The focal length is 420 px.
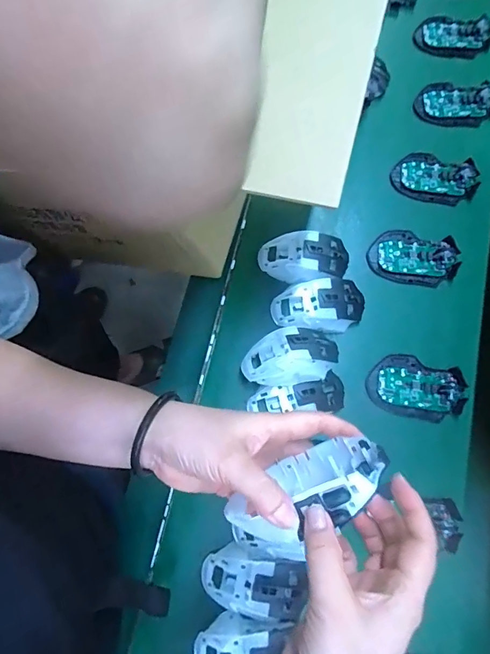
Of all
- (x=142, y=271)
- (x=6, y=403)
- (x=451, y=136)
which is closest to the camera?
(x=6, y=403)

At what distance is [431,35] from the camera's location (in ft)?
2.163

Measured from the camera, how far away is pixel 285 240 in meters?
0.555

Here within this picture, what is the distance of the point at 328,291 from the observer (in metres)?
0.527

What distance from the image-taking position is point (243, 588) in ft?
1.465

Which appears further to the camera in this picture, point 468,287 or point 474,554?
point 468,287

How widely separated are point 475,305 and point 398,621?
43.4 centimetres

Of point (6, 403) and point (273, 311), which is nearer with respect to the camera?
point (6, 403)

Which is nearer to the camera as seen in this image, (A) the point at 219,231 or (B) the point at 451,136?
(A) the point at 219,231

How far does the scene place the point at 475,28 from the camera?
2.135 feet

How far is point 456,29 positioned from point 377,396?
590mm

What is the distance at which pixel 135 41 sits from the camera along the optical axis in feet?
0.337

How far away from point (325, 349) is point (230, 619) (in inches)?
12.43

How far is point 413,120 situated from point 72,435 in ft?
2.083

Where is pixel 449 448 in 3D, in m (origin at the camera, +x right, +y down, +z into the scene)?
(0.245, 0.145, 0.507)

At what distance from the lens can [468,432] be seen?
0.508m

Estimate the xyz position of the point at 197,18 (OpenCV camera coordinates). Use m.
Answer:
(-0.012, -0.078, 0.107)

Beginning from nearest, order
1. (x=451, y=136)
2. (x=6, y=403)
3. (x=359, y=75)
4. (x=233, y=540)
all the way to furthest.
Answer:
(x=6, y=403)
(x=359, y=75)
(x=233, y=540)
(x=451, y=136)

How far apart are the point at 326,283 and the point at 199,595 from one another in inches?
15.43

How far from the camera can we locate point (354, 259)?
571mm

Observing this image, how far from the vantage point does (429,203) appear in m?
0.593

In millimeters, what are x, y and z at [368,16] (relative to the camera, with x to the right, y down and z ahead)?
(110, -276, 377)

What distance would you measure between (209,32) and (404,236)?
518mm
